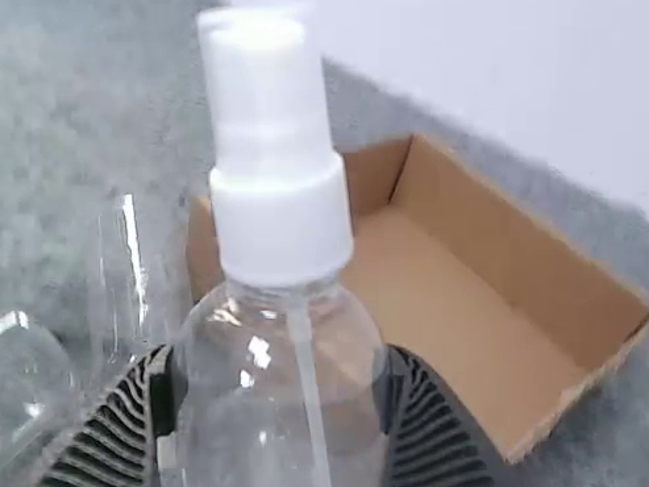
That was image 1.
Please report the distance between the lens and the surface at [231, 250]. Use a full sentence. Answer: The surface at [231, 250] lies at roughly 10.1 cm from the camera.
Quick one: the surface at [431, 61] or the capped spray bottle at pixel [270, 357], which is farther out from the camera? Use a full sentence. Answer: Between the capped spray bottle at pixel [270, 357] and the surface at [431, 61], the one lying at greater depth is the surface at [431, 61].
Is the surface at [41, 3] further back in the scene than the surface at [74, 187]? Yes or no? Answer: Yes
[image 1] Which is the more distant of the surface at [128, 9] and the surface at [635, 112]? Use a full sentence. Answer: Checking the surface at [128, 9] against the surface at [635, 112], the farther from the camera turns out to be the surface at [128, 9].
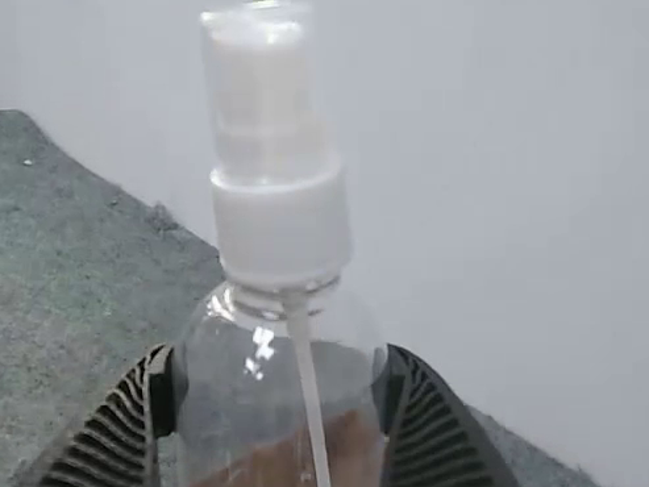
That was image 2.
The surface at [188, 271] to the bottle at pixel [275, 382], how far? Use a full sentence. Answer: The straight-line distance between the surface at [188, 271] and the bottle at pixel [275, 382] is 49.4 cm.
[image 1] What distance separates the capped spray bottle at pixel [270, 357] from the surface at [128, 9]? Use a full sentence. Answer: The capped spray bottle at pixel [270, 357] and the surface at [128, 9] sit about 55.9 cm from each other.
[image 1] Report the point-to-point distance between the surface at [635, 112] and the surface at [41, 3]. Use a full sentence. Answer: The direct distance between the surface at [635, 112] and the surface at [41, 3] works out to 52.4 cm.
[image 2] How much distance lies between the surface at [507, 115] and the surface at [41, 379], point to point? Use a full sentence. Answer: The surface at [41, 379] lies at a distance from the surface at [507, 115] of about 38.7 cm.
